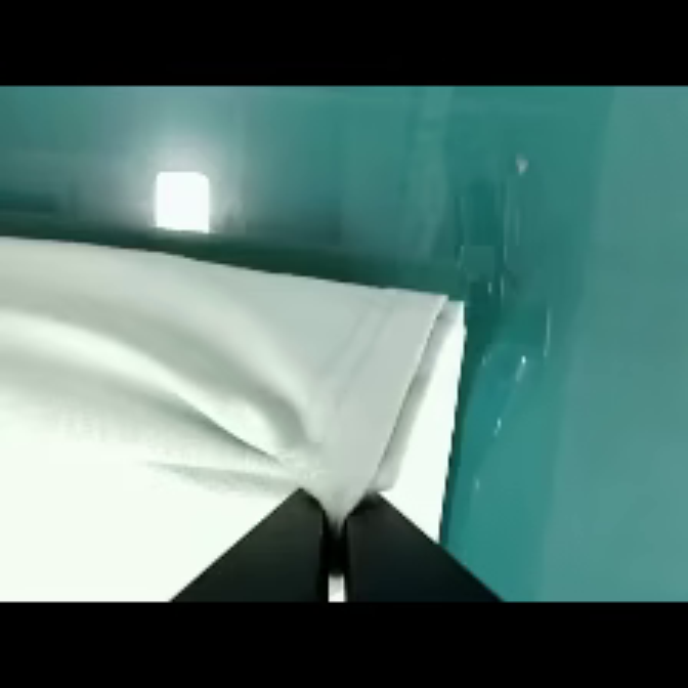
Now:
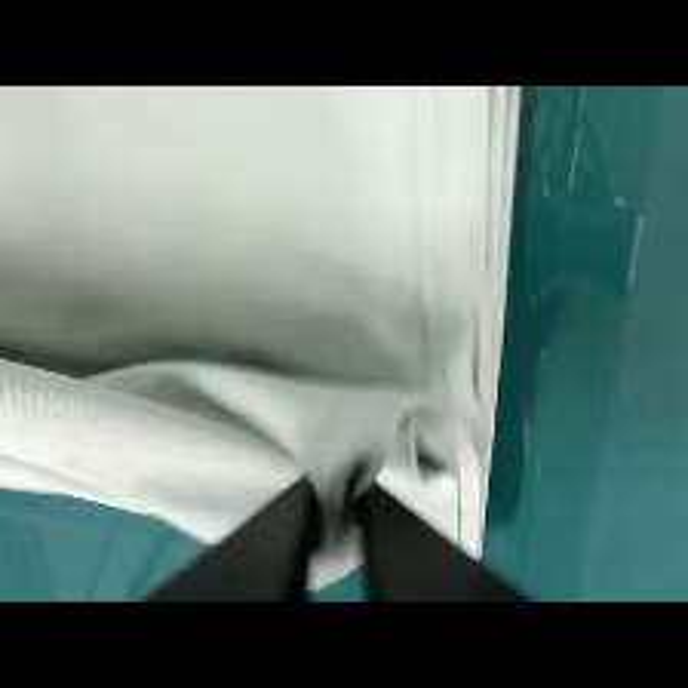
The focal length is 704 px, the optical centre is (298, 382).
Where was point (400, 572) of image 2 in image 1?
on the gripper
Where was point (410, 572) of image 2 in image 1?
on the gripper
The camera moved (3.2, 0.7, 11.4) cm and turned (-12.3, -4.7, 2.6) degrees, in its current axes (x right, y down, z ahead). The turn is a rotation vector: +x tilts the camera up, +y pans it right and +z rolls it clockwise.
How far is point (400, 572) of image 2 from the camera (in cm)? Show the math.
Same point in image 1: it moves with the camera, so can't triangulate
Depth by eye ≈ 11.3 cm
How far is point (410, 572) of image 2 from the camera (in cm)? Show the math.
Same point in image 1: it moves with the camera, so can't triangulate
Depth by eye ≈ 11.3 cm
